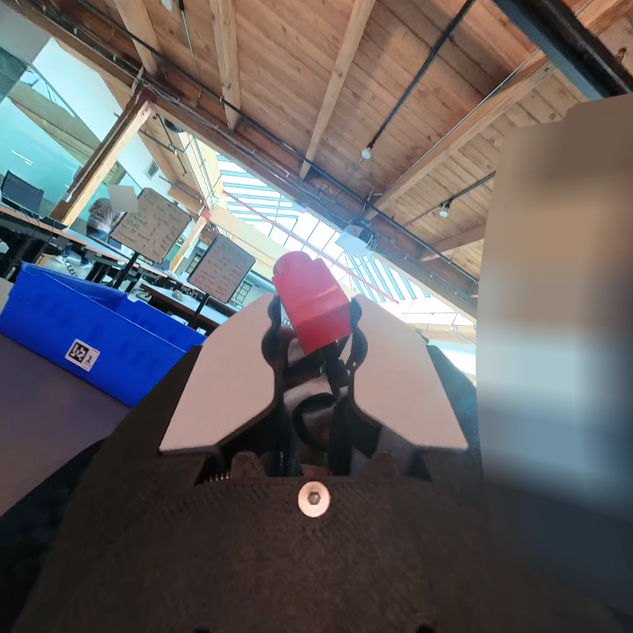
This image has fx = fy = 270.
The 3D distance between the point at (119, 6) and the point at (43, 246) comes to 2.8 m.
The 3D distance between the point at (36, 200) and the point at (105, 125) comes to 2.9 m.
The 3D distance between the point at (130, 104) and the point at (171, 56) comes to 0.9 m.
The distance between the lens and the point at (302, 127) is 3.6 m.
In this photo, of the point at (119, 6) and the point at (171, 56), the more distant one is the point at (171, 56).
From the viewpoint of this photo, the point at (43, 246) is 2.6 m away.
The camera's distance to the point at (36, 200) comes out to 3.1 m.
